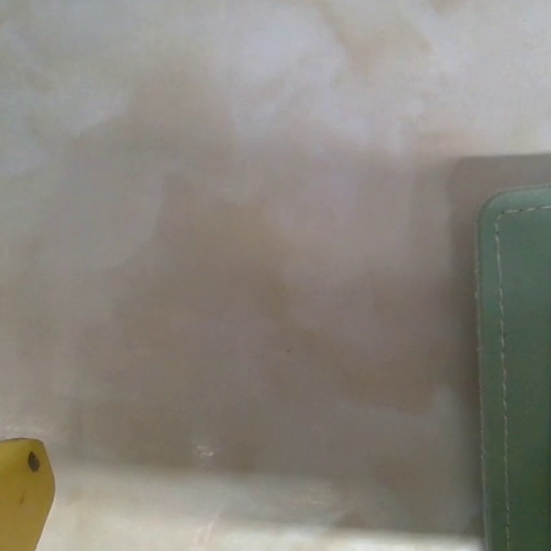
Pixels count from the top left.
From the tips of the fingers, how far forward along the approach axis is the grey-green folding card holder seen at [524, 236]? Approximately 12 millimeters.
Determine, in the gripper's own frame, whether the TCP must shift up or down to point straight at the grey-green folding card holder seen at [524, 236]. Up.
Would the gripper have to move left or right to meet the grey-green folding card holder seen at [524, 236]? Right.
